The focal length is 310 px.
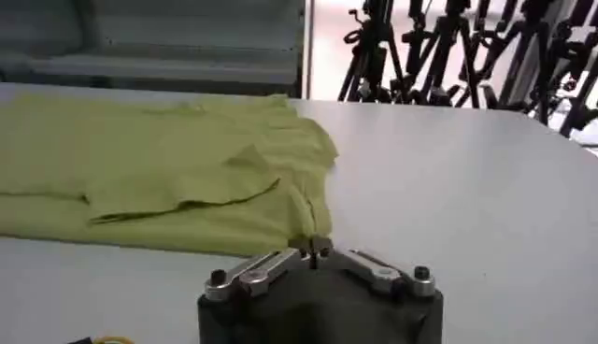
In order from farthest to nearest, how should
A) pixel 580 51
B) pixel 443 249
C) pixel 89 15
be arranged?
pixel 89 15
pixel 580 51
pixel 443 249

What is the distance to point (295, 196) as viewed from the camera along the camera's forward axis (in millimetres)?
266

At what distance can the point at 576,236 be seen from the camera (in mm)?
252

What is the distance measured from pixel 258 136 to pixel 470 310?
1.004 ft

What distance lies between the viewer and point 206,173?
1.012 ft

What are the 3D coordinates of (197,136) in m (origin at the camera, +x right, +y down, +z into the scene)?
(-0.138, -0.055, 0.407)

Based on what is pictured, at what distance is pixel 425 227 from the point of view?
25.6 cm

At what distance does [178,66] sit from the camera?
1.03m

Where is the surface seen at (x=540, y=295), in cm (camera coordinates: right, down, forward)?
(15.5, 7.7, 19.9)

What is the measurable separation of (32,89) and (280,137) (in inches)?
19.82

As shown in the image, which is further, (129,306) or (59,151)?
(59,151)

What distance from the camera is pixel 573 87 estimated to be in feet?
3.55

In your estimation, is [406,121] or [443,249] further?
[406,121]

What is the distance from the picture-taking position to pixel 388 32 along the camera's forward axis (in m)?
0.94

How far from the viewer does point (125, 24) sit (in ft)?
4.21

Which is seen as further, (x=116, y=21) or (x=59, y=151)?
(x=116, y=21)

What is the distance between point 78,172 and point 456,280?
359mm

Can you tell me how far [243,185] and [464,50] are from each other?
3.730ft

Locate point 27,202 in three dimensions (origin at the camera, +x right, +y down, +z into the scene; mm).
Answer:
(-242, 21, 269)

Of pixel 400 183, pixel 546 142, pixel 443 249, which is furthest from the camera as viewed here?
pixel 546 142

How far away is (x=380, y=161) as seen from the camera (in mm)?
357

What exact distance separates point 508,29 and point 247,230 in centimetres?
138.1

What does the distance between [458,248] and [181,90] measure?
4.509 ft
